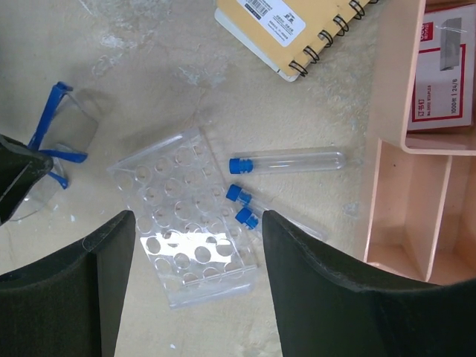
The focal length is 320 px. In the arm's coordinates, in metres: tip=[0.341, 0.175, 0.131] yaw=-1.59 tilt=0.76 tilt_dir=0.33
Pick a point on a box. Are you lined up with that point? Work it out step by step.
Box: pixel (446, 59)
Spot straight below the gripper: (244, 176)
Offset right in the image ~ 0.123 m
Offset up in the image ~ 0.079 m
Image right, in the arm's axes = (cos(yaw), sin(yaw)) = (cos(-1.59), sin(-1.59)) = (-0.019, -1.000)
Image up, in the arm's axes = (-sin(yaw), cos(yaw)) = (1.000, -0.019)
Move = offset right * image right + offset up * image up = 0.123 * (-0.019, -1.000) + 0.079 * (1.000, -0.019) = (0.077, -0.125) m
New position = tip + move = (0.341, 0.175) + (0.077, -0.125) = (0.418, 0.050) m
Distance to move = sqrt(0.077**2 + (-0.125)**2) = 0.147 m
Lined up (within 0.02 m)? 0.147 >= 0.02, so no
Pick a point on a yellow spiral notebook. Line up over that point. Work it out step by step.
Yellow spiral notebook: pixel (286, 29)
Spot straight below the gripper: (244, 176)
Offset right in the image ~ 0.029 m
Offset up in the image ~ 0.105 m
Image right, in the arm's axes = (cos(yaw), sin(yaw)) = (cos(-1.59), sin(-1.59)) = (-0.019, -1.000)
Image up, in the arm's axes = (-sin(yaw), cos(yaw)) = (1.000, -0.019)
Move = offset right * image right + offset up * image up = 0.029 * (-0.019, -1.000) + 0.105 * (1.000, -0.019) = (0.104, -0.031) m
New position = tip + move = (0.341, 0.175) + (0.104, -0.031) = (0.445, 0.144) m
Distance to move = sqrt(0.104**2 + (-0.031)**2) = 0.109 m
Lined up before moving (within 0.02 m)? 0.109 >= 0.02, so no
